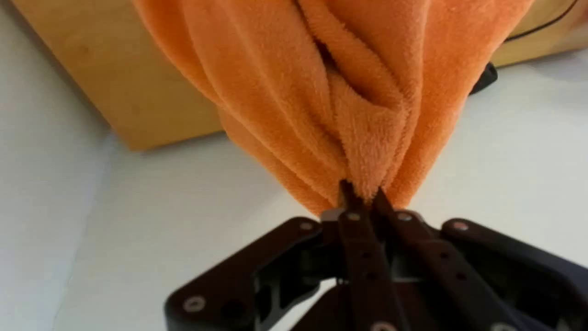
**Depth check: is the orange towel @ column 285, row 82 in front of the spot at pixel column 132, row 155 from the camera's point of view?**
yes

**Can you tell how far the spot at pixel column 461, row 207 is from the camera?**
40.6 cm

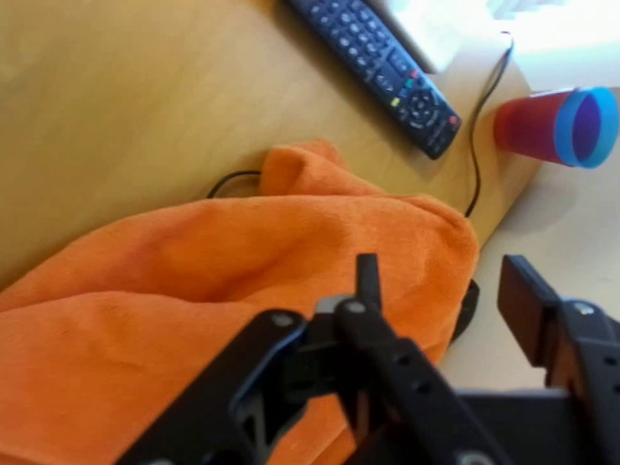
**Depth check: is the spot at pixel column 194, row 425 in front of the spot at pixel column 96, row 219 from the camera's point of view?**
yes

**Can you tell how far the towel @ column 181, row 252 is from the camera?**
32.7 cm

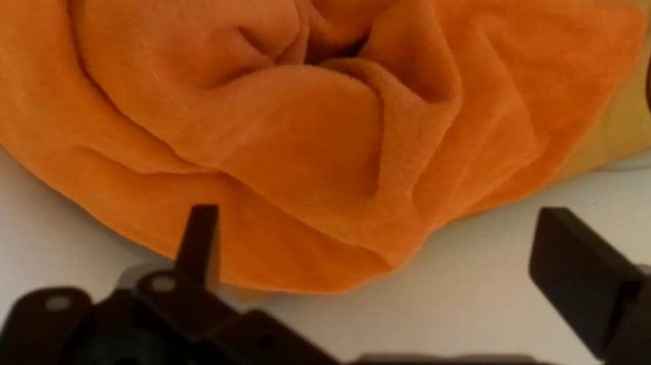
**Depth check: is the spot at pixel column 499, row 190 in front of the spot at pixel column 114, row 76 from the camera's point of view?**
no

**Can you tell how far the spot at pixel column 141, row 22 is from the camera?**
24.1 cm

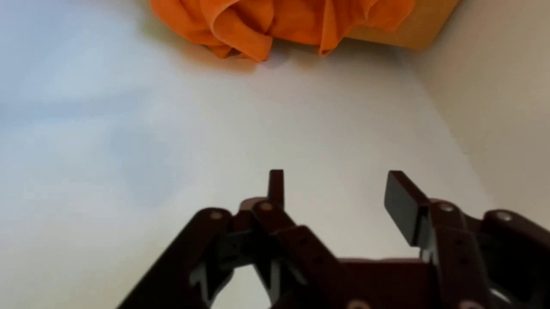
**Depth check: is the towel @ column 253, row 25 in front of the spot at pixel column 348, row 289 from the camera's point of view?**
no

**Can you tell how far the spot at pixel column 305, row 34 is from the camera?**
48.3 cm

